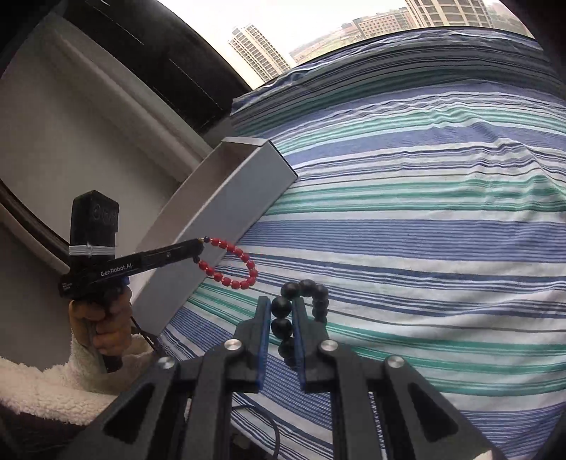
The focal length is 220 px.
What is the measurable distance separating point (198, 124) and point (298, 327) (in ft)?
4.10

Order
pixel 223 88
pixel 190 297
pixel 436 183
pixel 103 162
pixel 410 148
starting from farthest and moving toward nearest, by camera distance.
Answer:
pixel 103 162 > pixel 223 88 > pixel 190 297 > pixel 410 148 > pixel 436 183

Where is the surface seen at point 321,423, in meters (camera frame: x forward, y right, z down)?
(0.163, 0.042, 0.182)

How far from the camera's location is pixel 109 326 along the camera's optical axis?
0.567 ft

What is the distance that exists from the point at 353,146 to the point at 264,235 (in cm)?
24.0

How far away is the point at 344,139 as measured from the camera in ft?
1.31

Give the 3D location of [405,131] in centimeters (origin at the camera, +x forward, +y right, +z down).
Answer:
(30.4, 22.4, -20.1)

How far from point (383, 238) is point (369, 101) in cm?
41.1

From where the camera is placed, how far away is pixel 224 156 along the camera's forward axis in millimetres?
612

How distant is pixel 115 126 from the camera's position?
2.702 feet

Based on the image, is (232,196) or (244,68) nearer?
(232,196)

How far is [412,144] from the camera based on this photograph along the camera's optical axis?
28.0 cm

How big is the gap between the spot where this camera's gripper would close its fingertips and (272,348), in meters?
0.15

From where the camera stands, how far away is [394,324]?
0.18 meters

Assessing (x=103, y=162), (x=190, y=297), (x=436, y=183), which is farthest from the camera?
(x=103, y=162)

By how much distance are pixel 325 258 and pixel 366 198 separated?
0.10 metres

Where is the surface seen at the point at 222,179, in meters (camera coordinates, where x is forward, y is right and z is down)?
(0.649, -0.182, -0.204)

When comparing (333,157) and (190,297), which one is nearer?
(333,157)

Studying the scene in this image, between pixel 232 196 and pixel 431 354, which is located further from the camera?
pixel 232 196

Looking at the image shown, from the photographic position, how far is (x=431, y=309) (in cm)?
16.6

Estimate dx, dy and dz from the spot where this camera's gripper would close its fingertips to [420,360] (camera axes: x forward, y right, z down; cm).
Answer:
(1.8, 12.7, 6.9)

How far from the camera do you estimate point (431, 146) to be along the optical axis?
0.26m

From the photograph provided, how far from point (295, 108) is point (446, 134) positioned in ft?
1.59

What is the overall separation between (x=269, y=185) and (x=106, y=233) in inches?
11.41

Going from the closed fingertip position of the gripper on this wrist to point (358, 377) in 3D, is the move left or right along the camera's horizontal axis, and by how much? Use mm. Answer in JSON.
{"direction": "right", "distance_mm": 23}

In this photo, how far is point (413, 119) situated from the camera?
307 mm

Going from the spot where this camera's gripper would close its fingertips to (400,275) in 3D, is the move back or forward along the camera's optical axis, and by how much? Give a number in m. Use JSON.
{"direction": "forward", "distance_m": 0.075}
